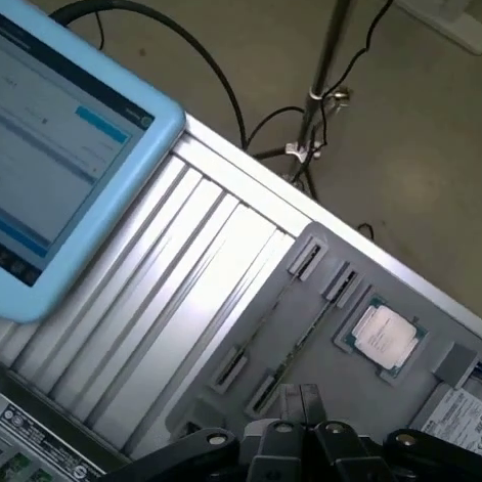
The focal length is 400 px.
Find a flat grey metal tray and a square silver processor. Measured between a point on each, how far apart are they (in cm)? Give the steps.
Flat grey metal tray: at (345, 386), depth ≈ 33.8 cm
Square silver processor: at (382, 336), depth ≈ 32.8 cm
Gap across the image ≈ 5.3 cm
Depth gap = 33.8 − 32.8 = 1.0 cm
Distance = √(gap across the image² + depth gap²) = √(5.3² + 1.0²) = 5.4 cm
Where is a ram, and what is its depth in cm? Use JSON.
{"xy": [302, 340], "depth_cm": 33.0}
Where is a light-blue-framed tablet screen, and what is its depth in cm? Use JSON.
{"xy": [34, 144], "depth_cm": 31.7}
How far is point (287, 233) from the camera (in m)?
0.354
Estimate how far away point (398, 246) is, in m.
1.204
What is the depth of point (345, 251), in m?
0.343
